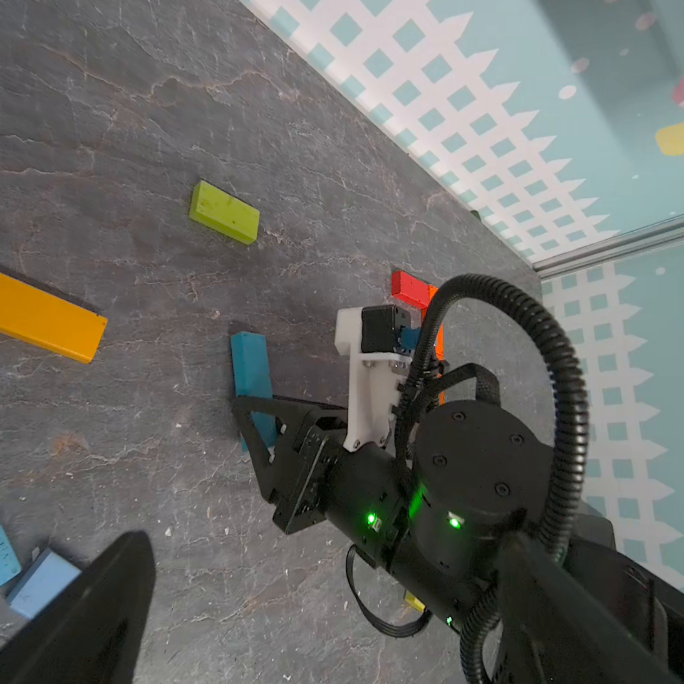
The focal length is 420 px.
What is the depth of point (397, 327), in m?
0.284
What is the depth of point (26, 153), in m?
0.287
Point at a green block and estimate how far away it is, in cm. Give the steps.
Location: (227, 215)
Endpoints: (192, 197), (257, 229)
Span in the image = √((257 − 192)² + (229 − 197)²) = 72 px
Physical span ≈ 6.2 cm
Depth = focal length × physical span / span in the image = 420 × 6.2 / 72 = 36.2 cm
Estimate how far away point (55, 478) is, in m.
0.261
